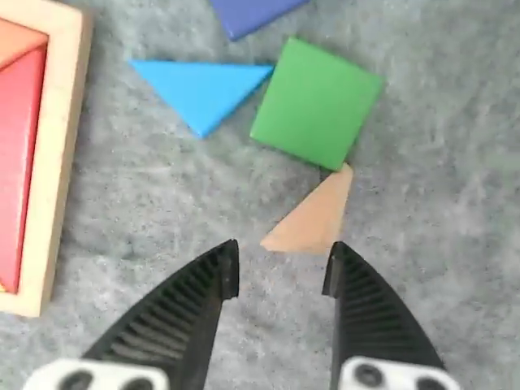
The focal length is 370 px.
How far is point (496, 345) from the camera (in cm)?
17.2
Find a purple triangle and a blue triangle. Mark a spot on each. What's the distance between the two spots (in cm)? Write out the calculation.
Purple triangle: pixel (251, 12), depth ≈ 11.8 cm
Blue triangle: pixel (203, 88), depth ≈ 12.3 cm
Gap in the image plane ≈ 2.8 cm
Depth gap = 12.3 - 11.8 = 0.5 cm
Straight-line distance = √(gap in the image plane² + depth gap²) = √(2.8² + 0.5²) = 2.8 cm
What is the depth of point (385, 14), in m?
0.126
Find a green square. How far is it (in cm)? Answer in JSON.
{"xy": [316, 101], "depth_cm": 12.7}
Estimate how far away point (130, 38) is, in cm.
12.8
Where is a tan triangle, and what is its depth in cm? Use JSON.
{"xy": [313, 221], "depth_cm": 14.9}
